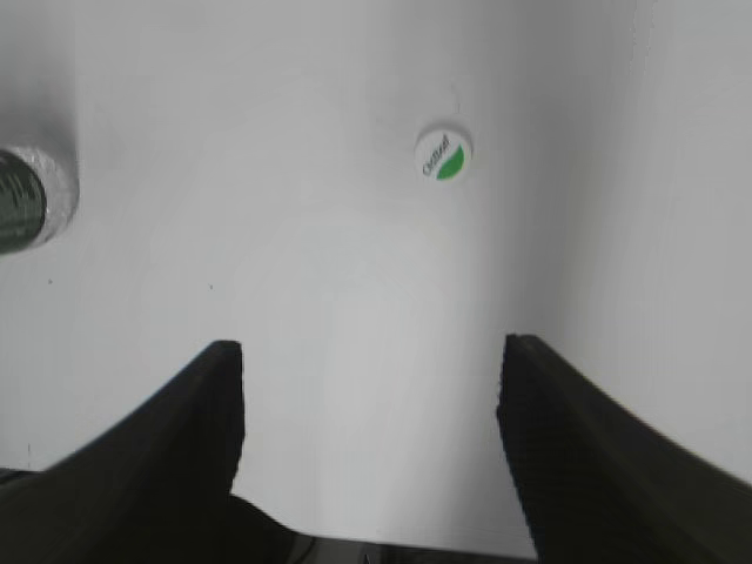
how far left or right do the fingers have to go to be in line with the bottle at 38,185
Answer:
6.9 in left
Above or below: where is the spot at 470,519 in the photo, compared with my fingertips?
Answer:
below
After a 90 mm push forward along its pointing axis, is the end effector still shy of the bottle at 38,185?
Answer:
yes
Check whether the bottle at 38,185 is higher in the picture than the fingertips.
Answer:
yes
